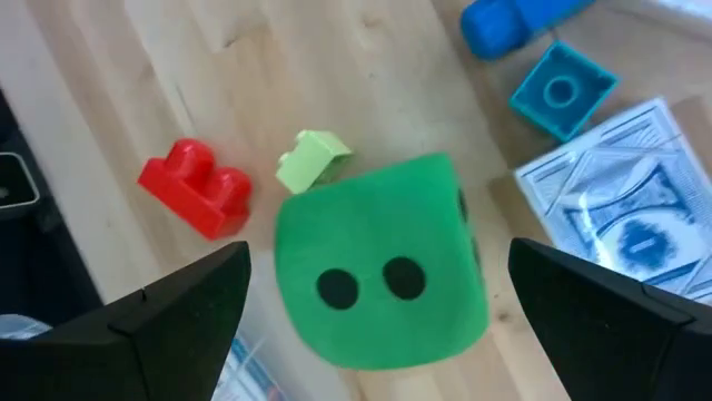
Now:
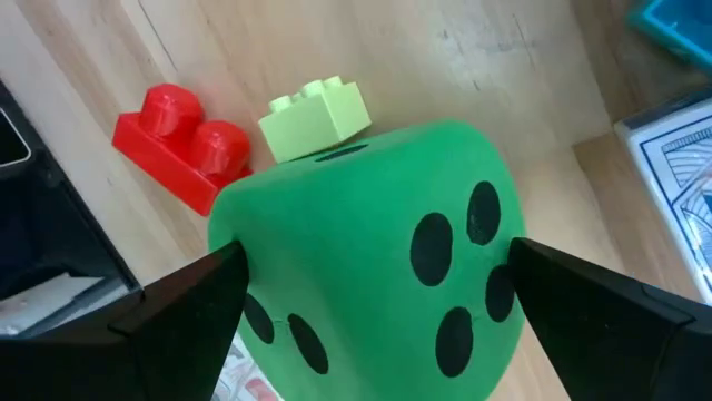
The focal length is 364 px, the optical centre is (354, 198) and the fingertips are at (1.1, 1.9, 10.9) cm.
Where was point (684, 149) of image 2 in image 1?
[546, 179]
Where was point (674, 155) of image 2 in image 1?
[541, 183]
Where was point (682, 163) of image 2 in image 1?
[546, 187]
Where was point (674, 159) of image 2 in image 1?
[541, 186]
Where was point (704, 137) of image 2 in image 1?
[555, 171]
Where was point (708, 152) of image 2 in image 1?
[558, 180]
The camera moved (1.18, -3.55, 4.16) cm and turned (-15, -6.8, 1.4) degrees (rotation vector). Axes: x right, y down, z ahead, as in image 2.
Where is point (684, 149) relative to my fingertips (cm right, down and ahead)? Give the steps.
Same point in image 1: (546, 179)
Lens distortion: small
With the camera's turn undone = (546, 179) rotated by (15, 6.8, -1.4) degrees = (616, 68)
Shift in y = 68 - 149 = -81 px
Pixels from centre = 68 - 198 = -130 px
Depth = (focal length × move down - pixels from centre × move ahead) / shift = (364 × (-3.55) - (-130) × 4.16) / (-81) = (-1292.2 - (-540.8)) / (-81) = -751.4 / (-81) = 9.3 cm
Right of the camera = (x - centre x) × depth / focal length = (684 - 354) × 9.3 / 364 = 8.4 cm
Down from the camera = (y - centre y) × depth / focal length = (149 - 198) × 9.3 / 364 = -1.3 cm
From the fingertips = (right, down, depth) - fingertips = (8.4, -1.3, 9.3) - (1.1, 1.9, 10.9) = (7.3, -3.2, -1.6) cm
Would the fingertips close on that exact spot? no
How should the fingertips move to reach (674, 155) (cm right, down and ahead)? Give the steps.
Same point in image 1: (541, 183)
Lens distortion: small
With the camera's turn undone = (541, 183) rotated by (15, 6.8, -1.4) degrees = (609, 73)
Shift in y = 73 - 155 = -82 px
Pixels from centre = 73 - 198 = -125 px
Depth = (focal length × move down - pixels from centre × move ahead) / shift = (364 × (-3.55) - (-125) × 4.16) / (-82) = (-1292.2 - (-520)) / (-82) = -772.2 / (-82) = 9.4 cm
Right of the camera = (x - centre x) × depth / focal length = (674 - 354) × 9.4 / 364 = 8.3 cm
Down from the camera = (y - centre y) × depth / focal length = (155 - 198) × 9.4 / 364 = -1.1 cm
From the fingertips = (right, down, depth) - fingertips = (8.3, -1.1, 9.4) - (1.1, 1.9, 10.9) = (7.2, -3.0, -1.5) cm
Would the fingertips close on that exact spot? no
